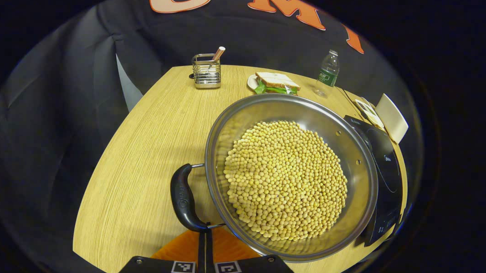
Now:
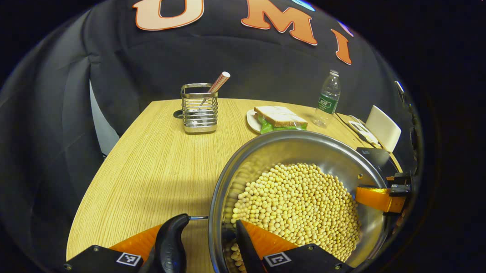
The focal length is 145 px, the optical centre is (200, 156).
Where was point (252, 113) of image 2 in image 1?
[254, 77]
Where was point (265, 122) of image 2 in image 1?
[261, 83]
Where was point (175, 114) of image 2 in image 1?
[190, 76]
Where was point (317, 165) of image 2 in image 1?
[296, 122]
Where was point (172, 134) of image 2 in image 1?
[186, 89]
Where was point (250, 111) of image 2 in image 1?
[252, 75]
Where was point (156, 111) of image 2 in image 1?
[176, 73]
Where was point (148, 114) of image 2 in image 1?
[168, 76]
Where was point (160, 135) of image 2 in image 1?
[176, 91]
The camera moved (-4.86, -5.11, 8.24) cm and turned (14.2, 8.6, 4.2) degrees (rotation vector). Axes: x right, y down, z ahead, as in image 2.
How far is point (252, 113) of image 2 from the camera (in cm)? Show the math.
Match in image 1: (254, 77)
Lens distortion: too large to triangulate
Depth by eye ≈ 35.2 cm
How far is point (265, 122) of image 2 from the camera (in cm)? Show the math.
Match in image 1: (261, 83)
Lens distortion: too large to triangulate
Depth by eye ≈ 29.0 cm
